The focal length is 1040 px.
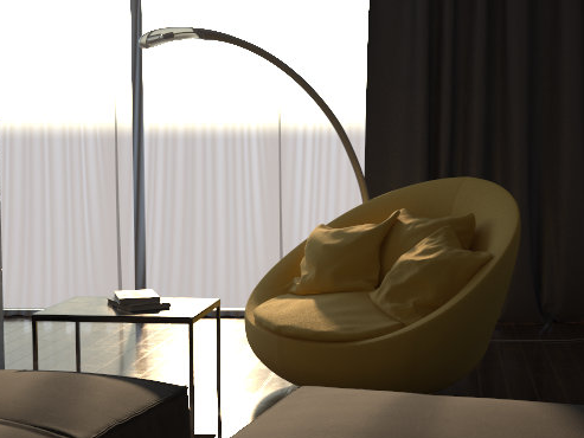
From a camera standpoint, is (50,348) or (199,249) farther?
(199,249)

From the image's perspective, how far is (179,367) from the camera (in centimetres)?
550

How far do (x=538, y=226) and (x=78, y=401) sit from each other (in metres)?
4.24

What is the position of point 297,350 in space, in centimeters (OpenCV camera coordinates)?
(3, 58, 455)

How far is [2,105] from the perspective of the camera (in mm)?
7057

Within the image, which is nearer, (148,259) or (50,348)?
(50,348)

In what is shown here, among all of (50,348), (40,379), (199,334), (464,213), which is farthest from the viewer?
(199,334)

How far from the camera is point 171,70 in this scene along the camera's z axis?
6.94 m

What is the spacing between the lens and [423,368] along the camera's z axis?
169 inches

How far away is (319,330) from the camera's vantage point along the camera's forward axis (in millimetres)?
4485

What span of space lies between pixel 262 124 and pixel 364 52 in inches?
32.6

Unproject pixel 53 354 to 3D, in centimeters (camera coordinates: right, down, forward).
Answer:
(-133, 76, 586)

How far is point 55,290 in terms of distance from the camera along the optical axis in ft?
23.2

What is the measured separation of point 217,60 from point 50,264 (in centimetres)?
177

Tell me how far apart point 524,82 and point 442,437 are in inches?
165

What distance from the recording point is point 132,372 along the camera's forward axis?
540 cm

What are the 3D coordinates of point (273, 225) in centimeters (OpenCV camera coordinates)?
(-13, 4, 698)

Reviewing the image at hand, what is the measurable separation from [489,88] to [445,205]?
1.61m

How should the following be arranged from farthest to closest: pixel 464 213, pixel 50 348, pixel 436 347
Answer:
pixel 50 348
pixel 464 213
pixel 436 347

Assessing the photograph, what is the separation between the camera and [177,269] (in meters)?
7.04

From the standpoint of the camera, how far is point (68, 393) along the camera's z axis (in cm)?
314

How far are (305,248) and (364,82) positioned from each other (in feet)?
6.36

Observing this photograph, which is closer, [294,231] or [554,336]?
[554,336]
